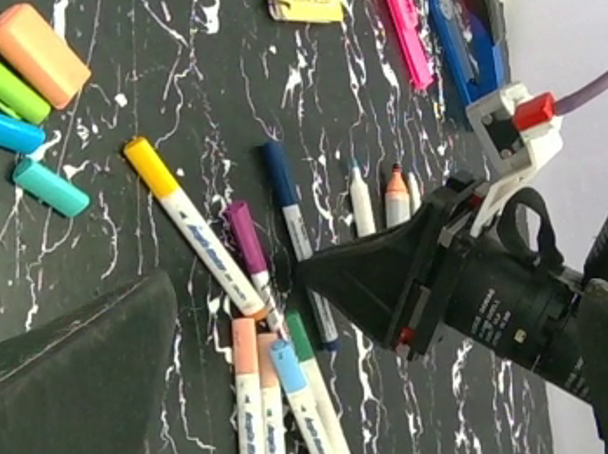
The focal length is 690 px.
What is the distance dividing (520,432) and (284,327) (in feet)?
1.364

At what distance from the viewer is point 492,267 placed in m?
0.356

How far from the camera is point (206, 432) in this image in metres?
0.362

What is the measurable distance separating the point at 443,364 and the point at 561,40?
505mm

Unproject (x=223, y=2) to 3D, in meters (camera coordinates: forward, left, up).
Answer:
(0.417, 0.048, 0.136)

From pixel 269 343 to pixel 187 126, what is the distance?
0.130 meters

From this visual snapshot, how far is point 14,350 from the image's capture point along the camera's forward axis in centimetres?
10.5

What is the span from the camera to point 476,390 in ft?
2.085

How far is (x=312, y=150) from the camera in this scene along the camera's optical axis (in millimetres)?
470

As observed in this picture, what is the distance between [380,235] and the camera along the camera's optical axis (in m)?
0.399

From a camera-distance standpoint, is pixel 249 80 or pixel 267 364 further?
pixel 249 80

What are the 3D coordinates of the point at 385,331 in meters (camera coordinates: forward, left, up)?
(0.398, -0.048, -0.061)

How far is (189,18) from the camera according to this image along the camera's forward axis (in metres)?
0.391

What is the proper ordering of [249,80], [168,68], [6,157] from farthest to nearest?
[249,80], [168,68], [6,157]

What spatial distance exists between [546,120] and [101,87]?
0.710 feet

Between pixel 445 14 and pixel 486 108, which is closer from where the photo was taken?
pixel 486 108

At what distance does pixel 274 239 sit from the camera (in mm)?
427

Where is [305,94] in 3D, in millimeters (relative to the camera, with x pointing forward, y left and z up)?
(473, -2, 92)

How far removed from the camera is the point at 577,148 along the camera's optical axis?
83.2 cm

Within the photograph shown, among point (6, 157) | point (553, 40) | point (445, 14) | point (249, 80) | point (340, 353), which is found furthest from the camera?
point (553, 40)

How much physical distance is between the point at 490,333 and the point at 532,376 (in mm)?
447

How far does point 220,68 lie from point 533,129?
186mm

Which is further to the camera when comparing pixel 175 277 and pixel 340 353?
pixel 340 353
